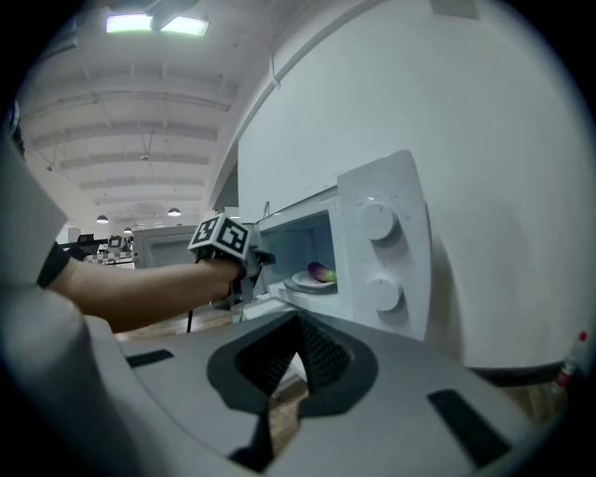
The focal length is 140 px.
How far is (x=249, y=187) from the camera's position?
1.342 meters

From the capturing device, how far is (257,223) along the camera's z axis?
0.428 m

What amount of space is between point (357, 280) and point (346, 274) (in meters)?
0.051

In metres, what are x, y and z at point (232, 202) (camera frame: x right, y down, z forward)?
(-2.187, -1.204, 4.256)

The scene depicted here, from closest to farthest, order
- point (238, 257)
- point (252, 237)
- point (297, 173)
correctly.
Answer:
point (238, 257) → point (252, 237) → point (297, 173)

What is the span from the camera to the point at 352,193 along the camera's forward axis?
156 millimetres

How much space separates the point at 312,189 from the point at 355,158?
26.1 centimetres

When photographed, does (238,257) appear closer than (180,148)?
Yes

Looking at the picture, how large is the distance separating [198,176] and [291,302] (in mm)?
5830

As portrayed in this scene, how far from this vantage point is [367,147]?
46.3 cm

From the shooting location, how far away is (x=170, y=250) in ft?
0.907

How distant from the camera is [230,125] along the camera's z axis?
6.108 ft

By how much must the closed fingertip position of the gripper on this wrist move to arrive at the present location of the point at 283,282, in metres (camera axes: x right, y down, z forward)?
(-0.041, 0.076, 0.302)

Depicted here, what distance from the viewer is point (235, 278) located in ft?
0.735

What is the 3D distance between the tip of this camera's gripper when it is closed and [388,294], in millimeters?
96

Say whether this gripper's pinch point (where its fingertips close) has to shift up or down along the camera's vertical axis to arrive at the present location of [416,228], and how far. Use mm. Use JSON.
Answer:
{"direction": "up", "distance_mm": 63}

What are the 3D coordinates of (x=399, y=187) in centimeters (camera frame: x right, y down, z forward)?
(9.6, -5.0, 11.5)

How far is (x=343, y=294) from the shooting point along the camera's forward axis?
0.216 meters

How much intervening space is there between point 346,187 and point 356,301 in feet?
0.458

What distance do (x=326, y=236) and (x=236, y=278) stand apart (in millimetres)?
397

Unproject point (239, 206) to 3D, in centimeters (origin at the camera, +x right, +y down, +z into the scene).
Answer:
(-70.9, -39.5, 157.5)

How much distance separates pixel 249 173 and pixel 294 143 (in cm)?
74.8

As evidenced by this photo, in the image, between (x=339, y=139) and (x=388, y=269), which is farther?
(x=339, y=139)

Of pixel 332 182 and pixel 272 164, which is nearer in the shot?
pixel 332 182

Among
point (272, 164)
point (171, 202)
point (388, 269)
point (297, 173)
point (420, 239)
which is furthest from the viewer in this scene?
point (171, 202)

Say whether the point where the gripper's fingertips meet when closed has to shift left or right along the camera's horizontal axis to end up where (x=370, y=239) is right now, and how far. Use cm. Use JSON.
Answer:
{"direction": "right", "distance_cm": 8.1}

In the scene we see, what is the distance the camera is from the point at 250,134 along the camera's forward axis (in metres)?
1.340
